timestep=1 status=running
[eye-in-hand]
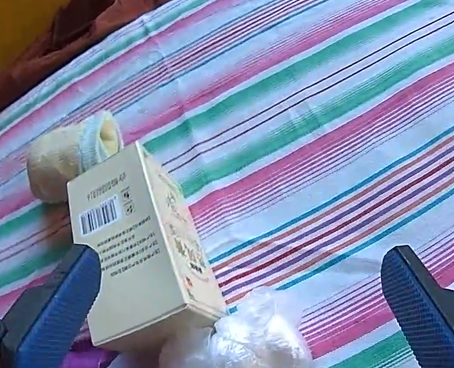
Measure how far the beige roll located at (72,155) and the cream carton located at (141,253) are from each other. 10.5 cm
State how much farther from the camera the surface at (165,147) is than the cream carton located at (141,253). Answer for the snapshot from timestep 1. 9.4 cm
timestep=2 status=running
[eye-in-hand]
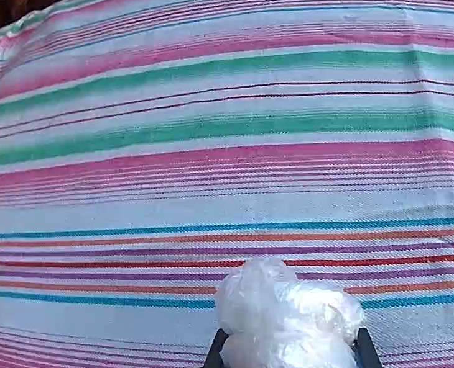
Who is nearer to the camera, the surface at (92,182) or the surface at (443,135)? the surface at (443,135)
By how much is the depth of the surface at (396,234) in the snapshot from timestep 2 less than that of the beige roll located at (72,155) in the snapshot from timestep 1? 10.6 cm
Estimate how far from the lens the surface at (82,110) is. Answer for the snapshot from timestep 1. 31.5 cm
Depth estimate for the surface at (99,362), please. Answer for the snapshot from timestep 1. 16.9 cm
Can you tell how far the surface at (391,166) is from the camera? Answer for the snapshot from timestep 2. 14.5 cm
